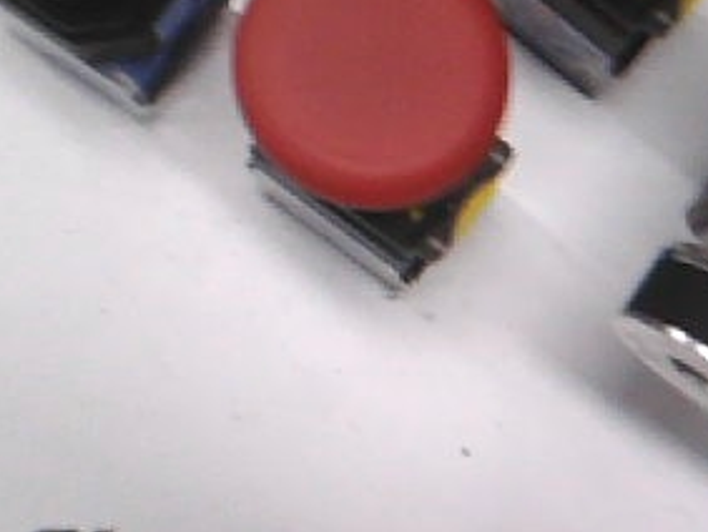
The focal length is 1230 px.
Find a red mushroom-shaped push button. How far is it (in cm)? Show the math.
Location: (370, 48)
Opposite edges: (234, 71), (505, 71)
Size in the image = 505 - 234 = 271 px
Physical size ≈ 3.8 cm
Depth = focal length · physical size / size in the image = 1230 · 3.8 / 271 = 17.2 cm
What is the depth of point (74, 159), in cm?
23.9
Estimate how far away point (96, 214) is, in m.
0.238
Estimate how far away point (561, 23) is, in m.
0.230
